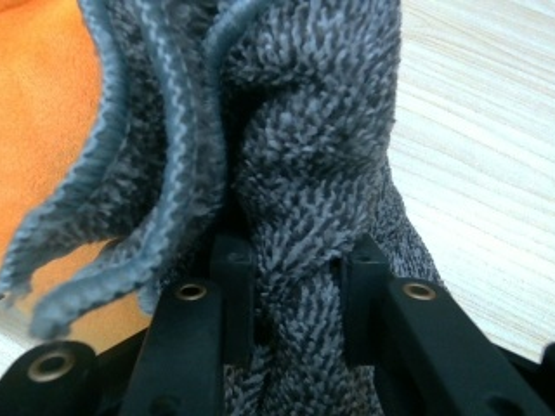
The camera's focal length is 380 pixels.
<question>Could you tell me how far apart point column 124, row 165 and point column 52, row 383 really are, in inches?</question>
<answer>1.7 inches</answer>
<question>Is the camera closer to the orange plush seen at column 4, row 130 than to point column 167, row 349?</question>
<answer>Nope</answer>
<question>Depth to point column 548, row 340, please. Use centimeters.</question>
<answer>18.3 centimeters</answer>
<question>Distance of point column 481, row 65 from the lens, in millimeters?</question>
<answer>243 millimeters</answer>
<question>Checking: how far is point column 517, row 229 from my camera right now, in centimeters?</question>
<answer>20.3 centimeters</answer>
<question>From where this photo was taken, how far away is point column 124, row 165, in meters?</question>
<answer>0.079 meters</answer>
